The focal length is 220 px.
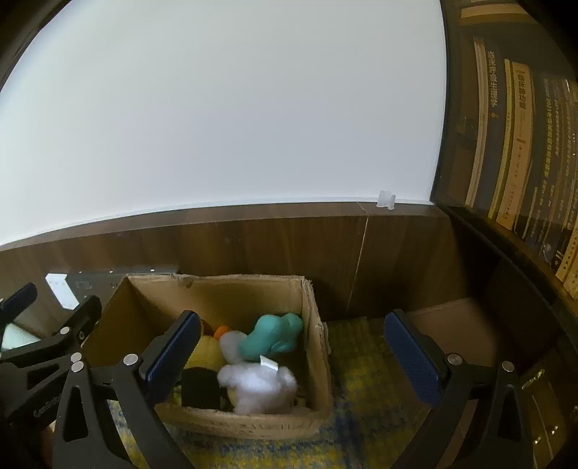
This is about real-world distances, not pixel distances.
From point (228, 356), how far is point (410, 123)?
378 mm

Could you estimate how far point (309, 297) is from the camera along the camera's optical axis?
8.61 inches

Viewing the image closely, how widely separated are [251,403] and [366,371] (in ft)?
0.654

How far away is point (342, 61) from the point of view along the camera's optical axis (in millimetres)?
189

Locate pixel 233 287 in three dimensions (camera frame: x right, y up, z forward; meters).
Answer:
(-0.066, -0.044, 0.238)

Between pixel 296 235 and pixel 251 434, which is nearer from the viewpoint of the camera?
pixel 251 434

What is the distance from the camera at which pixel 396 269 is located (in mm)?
313

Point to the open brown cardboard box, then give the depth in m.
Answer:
(249,423), 0.120 m

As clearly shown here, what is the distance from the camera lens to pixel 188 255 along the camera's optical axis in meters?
0.255

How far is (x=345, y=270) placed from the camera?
0.983ft

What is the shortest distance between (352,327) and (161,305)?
0.293 m

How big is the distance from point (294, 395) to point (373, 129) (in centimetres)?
31.5

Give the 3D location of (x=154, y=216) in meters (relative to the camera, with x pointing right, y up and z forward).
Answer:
(-0.179, 0.041, 0.248)

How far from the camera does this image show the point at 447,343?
31.4 centimetres

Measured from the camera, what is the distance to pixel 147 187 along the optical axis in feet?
0.787

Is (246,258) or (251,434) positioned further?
(246,258)

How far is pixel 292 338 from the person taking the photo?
0.798ft

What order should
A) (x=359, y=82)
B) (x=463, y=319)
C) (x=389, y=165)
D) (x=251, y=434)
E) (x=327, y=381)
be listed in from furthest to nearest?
1. (x=463, y=319)
2. (x=389, y=165)
3. (x=359, y=82)
4. (x=251, y=434)
5. (x=327, y=381)
